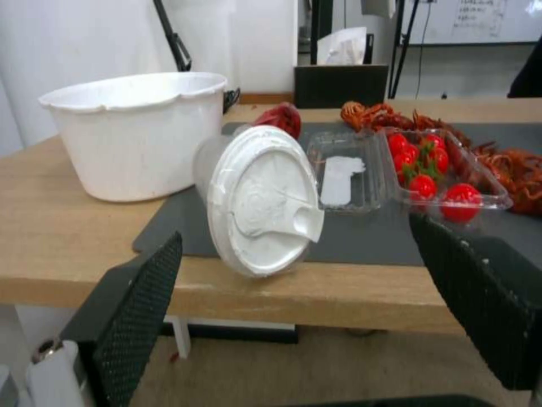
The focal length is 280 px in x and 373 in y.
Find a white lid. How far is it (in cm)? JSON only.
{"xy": [264, 215], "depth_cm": 19.8}
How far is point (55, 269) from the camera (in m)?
0.25
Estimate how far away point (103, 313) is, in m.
0.07
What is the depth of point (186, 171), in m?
0.34
